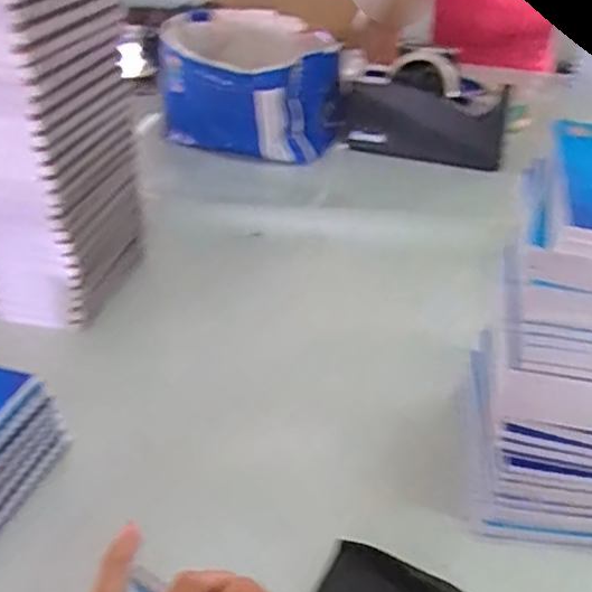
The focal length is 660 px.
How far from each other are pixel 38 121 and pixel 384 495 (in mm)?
338

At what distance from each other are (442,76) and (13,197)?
0.499m

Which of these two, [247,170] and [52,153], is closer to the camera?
[52,153]

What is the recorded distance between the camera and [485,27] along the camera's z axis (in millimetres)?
1128

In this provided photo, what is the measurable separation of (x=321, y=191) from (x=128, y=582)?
0.501m

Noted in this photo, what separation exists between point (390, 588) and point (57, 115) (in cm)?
36.7

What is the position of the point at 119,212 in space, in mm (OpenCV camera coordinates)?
(-152, -72, 565)

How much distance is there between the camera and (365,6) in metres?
1.072

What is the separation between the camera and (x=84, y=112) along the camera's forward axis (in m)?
0.484

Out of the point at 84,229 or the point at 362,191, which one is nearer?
the point at 84,229

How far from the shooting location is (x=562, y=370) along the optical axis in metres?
0.345

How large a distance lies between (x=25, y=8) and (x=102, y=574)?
0.326 meters

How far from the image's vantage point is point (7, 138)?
451 millimetres

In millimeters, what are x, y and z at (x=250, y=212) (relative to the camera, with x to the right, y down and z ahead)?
(-47, -87, 680)

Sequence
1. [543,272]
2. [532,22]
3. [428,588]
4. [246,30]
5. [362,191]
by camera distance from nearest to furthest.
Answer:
[543,272] → [428,588] → [362,191] → [246,30] → [532,22]

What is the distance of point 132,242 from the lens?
60.0 cm

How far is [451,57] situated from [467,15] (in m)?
0.423

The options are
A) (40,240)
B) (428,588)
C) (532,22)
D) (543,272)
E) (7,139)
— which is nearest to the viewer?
(543,272)

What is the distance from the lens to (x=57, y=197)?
470mm

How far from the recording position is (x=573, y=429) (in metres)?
0.361

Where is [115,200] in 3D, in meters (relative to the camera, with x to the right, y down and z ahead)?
(-0.152, -0.080, 0.555)

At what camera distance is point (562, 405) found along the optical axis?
35.6 centimetres

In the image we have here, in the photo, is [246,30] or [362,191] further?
[246,30]
